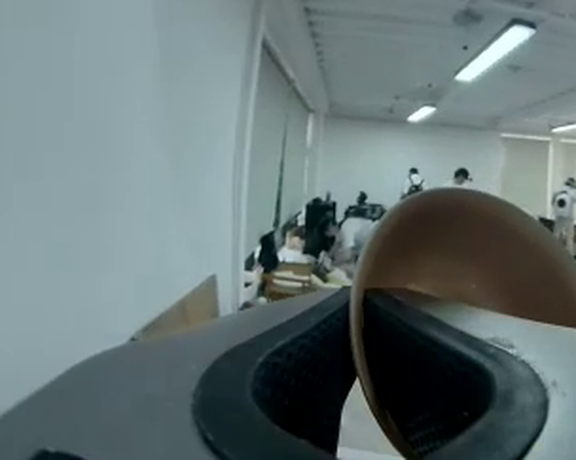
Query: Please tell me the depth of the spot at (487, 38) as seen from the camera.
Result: Roughly 1.8 m
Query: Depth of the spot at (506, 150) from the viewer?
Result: Roughly 4.2 m
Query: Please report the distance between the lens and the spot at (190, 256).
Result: Roughly 1.2 m
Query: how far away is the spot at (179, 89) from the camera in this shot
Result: Roughly 0.9 m
